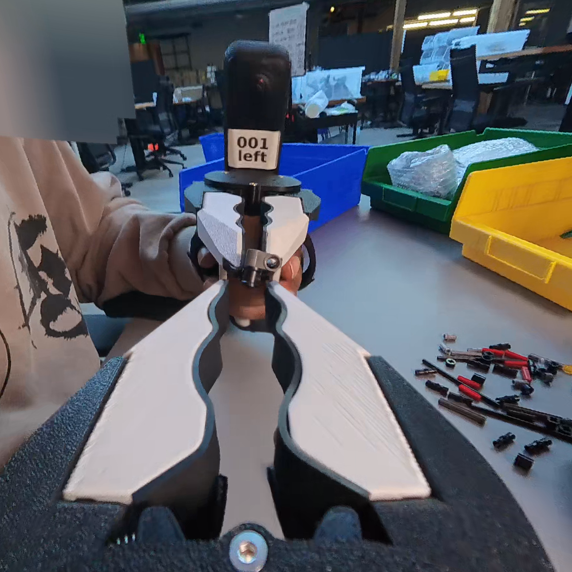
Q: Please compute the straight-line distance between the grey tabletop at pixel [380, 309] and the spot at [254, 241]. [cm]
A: 18.6 cm.
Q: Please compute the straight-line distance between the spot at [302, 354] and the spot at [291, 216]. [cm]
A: 13.2 cm.
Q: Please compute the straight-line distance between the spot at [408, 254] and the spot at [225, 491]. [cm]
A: 40.3 cm.
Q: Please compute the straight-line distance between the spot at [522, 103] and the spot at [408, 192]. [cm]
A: 558.3 cm.
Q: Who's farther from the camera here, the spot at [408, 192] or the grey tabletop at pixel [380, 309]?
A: The spot at [408, 192].
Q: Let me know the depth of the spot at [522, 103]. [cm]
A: 500.8 cm.
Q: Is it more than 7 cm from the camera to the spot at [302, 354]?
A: Yep.
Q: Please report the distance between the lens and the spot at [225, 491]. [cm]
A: 20.6 cm.
